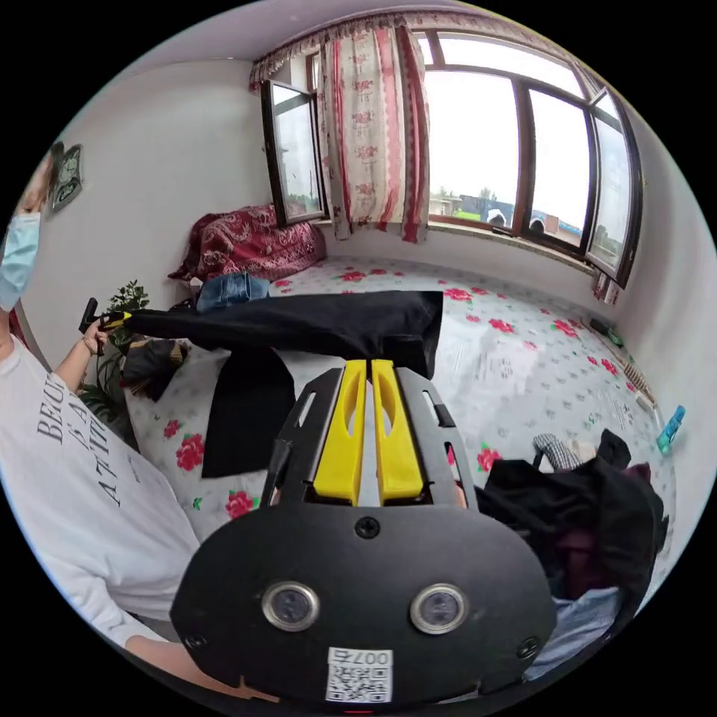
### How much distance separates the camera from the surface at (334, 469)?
Maybe 6.5 centimeters.

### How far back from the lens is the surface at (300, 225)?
141.2 centimeters from the camera.

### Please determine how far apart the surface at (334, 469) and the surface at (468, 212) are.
170.6 centimeters or so.

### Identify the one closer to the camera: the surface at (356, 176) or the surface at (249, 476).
the surface at (249, 476)

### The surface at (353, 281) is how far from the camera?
Roughly 122.0 centimeters from the viewpoint.

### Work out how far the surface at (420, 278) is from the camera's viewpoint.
Its depth is about 121.4 centimeters.

